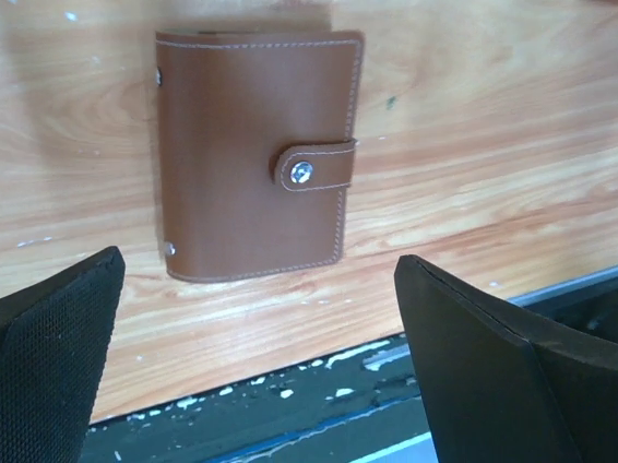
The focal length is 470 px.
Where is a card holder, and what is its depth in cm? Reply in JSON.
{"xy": [258, 91], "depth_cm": 17.3}
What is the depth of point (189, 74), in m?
0.165
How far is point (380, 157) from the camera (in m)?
0.231
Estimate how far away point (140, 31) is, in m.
0.168
